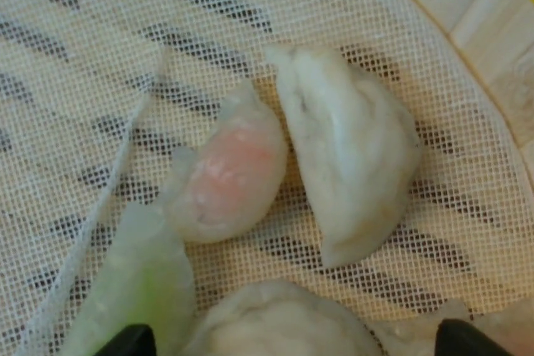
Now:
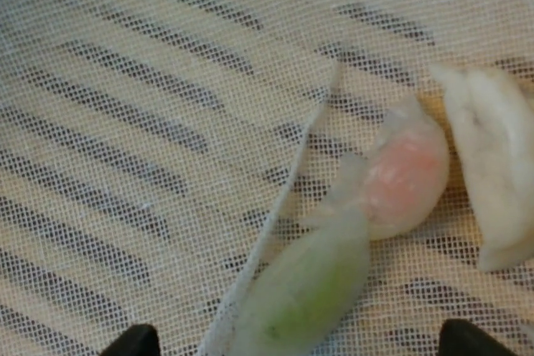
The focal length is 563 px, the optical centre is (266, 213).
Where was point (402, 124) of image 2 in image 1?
[234, 112]
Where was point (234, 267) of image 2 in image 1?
[45, 285]
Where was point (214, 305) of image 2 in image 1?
[20, 333]
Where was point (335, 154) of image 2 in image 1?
[167, 150]
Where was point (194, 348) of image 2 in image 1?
out of view
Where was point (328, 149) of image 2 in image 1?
[160, 145]
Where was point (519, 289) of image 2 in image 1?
[365, 287]
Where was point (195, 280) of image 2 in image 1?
[1, 301]
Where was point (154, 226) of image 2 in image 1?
out of view
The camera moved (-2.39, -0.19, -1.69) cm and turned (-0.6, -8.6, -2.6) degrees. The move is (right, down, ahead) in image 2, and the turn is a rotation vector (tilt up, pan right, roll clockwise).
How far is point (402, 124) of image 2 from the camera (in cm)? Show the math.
Match in image 1: (234, 112)
Lens distortion: small
With the camera's turn undone = (234, 112) rotated by (0.6, 8.6, 2.6) degrees = (323, 106)
Parallax in x = 323 - 402 = -79 px
Pixels from centre = 323 - 266 = 57 px
Depth = (focal length * move right - pixels from centre * move ahead) / parallax = (563 * (-2.39) - 57 * (-1.69)) / (-79) = (-1345.57 - (-96.33)) / (-79) = -1249.24 / (-79) = 15.8 cm
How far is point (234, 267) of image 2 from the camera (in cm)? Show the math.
Match in image 1: (45, 285)
Lens distortion: small
With the camera's turn undone = (45, 285) rotated by (0.6, 8.6, 2.6) degrees = (135, 268)
Parallax in x = 135 - 234 = -99 px
Pixels from centre = 135 - 266 = -131 px
Depth = (focal length * move right - pixels from centre * move ahead) / parallax = (563 * (-2.39) - (-131) * (-1.69)) / (-99) = (-1345.57 - 221.39) / (-99) = -1566.96 / (-99) = 15.8 cm
